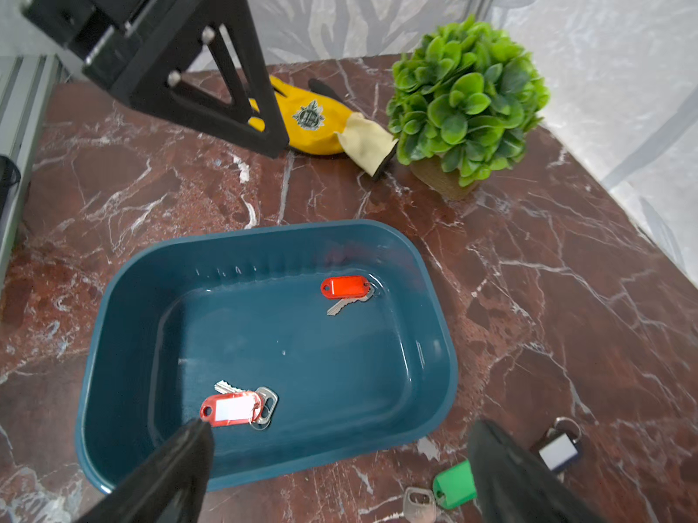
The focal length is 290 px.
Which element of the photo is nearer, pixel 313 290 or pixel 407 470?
pixel 407 470

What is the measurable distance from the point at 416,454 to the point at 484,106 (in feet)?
0.896

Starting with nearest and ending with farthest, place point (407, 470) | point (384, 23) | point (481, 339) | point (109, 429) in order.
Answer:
point (109, 429)
point (407, 470)
point (481, 339)
point (384, 23)

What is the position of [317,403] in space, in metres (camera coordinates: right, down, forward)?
(-0.027, 0.110, 0.243)

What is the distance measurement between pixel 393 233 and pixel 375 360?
0.107m

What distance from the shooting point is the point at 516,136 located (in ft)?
0.896

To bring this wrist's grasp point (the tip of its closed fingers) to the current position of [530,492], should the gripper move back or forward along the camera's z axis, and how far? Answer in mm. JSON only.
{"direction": "back", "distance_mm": 28}

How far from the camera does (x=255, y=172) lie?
36.5 cm

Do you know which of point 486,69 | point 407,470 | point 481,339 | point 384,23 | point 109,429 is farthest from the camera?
point 384,23

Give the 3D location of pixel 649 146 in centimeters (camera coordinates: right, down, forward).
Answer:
(38.7, -13.8, 39.2)

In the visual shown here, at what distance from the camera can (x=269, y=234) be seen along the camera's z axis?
24.7cm

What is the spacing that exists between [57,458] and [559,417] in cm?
40.5

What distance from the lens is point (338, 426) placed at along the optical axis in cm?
23.5

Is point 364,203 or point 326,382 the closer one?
point 326,382

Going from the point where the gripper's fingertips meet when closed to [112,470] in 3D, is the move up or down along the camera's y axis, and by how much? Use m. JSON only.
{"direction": "down", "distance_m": 0.063}

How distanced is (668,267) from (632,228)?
56mm

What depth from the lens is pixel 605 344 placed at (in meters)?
0.303

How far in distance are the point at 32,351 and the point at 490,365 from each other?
40.4 centimetres

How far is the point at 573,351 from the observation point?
0.970 ft

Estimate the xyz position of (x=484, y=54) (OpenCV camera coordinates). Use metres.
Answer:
(0.115, -0.164, 0.255)

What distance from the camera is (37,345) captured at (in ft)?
0.792

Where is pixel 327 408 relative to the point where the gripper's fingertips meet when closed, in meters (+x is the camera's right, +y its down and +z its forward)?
(-0.016, 0.062, 0.147)

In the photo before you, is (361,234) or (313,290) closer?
(361,234)

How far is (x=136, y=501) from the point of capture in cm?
6.0

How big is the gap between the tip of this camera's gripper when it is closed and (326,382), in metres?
0.164

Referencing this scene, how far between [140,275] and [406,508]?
10.32 inches

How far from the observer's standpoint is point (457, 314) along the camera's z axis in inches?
11.85
